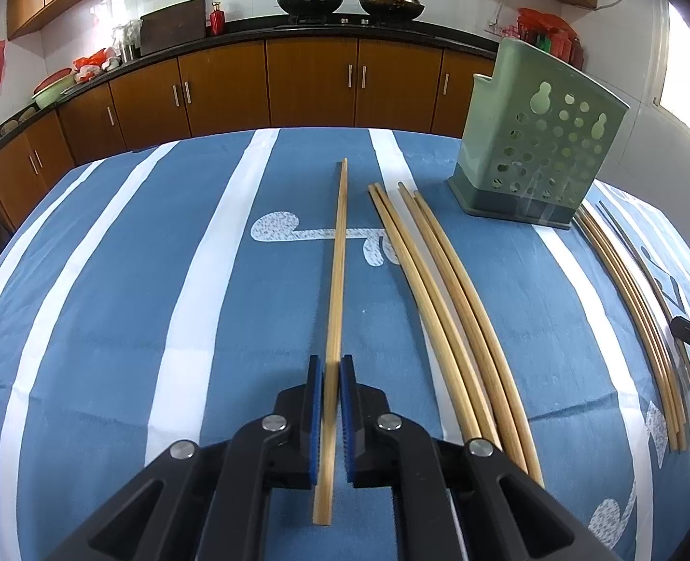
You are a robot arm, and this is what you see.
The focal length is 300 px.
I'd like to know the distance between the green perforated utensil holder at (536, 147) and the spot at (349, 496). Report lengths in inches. 9.6 inches
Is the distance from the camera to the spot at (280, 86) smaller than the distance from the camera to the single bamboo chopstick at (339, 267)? No
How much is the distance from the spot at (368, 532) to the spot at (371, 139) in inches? 13.2 inches
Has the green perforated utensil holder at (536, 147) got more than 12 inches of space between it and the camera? No
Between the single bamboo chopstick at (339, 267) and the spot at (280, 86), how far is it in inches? 48.6 inches
